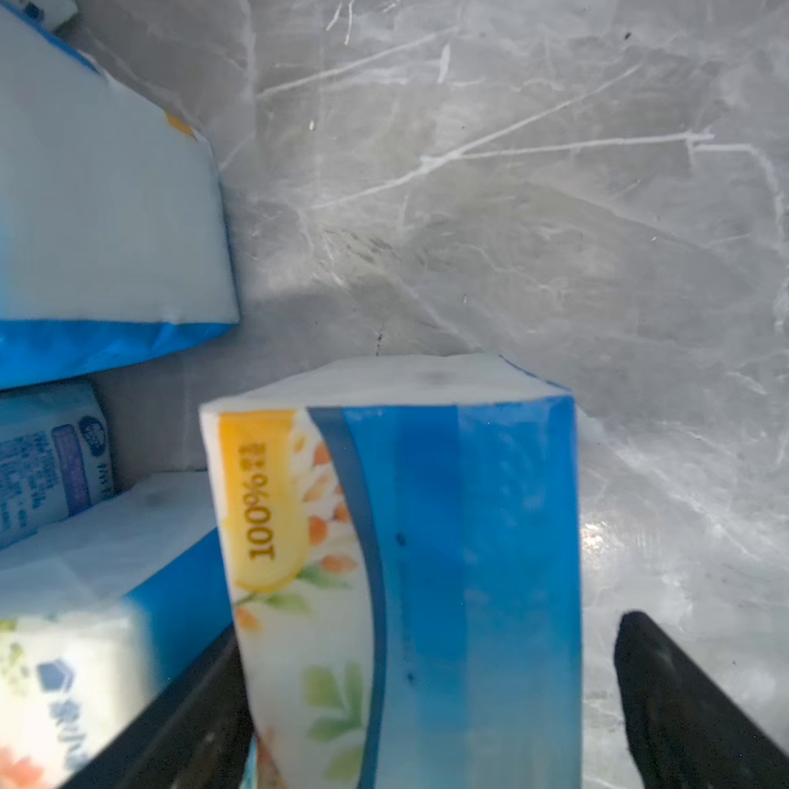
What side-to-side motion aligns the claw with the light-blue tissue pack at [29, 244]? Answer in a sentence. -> The lateral offset of the light-blue tissue pack at [29, 244] from the gripper fingertips is 74 mm to the left.
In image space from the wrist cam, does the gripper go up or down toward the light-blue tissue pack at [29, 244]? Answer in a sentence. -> Judging by the wrist camera, the tool tip reaches alignment with the light-blue tissue pack at [29, 244] by moving up.
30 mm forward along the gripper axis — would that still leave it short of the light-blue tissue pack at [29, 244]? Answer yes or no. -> No
